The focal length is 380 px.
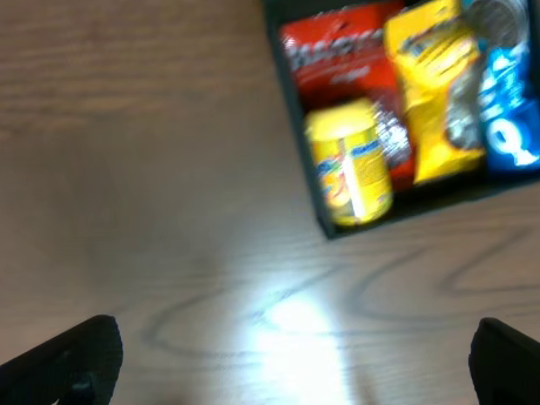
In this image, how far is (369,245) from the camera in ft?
1.224

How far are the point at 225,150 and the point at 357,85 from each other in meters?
0.133

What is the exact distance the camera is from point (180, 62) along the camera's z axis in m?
0.349

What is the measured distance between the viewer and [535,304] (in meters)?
0.382

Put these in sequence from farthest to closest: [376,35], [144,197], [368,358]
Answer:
[368,358] → [144,197] → [376,35]

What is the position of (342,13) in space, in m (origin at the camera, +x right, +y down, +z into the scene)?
(0.060, -0.156, 0.311)

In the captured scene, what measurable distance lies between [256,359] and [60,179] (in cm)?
25.9

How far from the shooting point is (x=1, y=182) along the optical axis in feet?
1.199

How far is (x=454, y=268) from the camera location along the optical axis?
0.376m

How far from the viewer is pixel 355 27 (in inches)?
12.33

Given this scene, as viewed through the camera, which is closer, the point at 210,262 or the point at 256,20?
the point at 256,20

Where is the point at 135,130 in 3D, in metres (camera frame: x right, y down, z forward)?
(-0.123, -0.066, 0.358)

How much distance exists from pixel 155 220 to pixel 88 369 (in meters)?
0.291

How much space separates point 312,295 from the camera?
14.99 inches

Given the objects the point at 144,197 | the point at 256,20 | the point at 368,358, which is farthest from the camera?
the point at 368,358

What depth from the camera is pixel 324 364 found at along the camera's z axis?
1.286 ft

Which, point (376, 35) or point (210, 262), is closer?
point (376, 35)

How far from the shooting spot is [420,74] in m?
0.309

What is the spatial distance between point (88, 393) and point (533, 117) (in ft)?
1.094

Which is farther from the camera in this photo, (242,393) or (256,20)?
(242,393)

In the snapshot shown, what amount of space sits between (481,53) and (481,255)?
197 mm

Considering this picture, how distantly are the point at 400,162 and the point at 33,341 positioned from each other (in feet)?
1.285

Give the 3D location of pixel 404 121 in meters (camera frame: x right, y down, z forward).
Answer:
(0.113, -0.068, 0.314)
